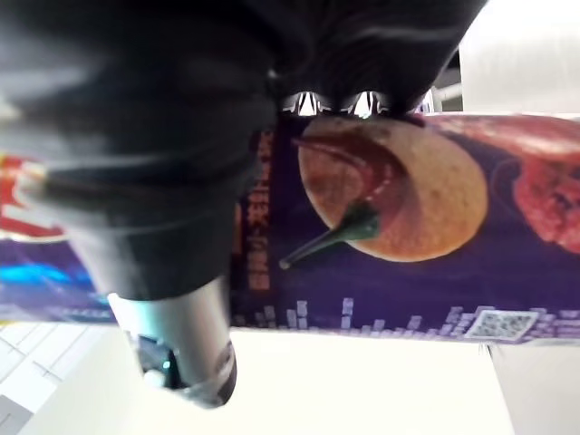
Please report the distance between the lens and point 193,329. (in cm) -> Around 6.8 centimetres.
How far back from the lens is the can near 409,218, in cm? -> The camera is 7.5 centimetres from the can near 409,218.
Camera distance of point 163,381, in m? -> The camera is 0.073 metres from point 163,381.
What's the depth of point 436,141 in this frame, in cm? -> I'd say 7.6 centimetres.
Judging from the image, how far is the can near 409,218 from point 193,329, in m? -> approx 0.063 metres
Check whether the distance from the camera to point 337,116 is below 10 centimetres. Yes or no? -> Yes
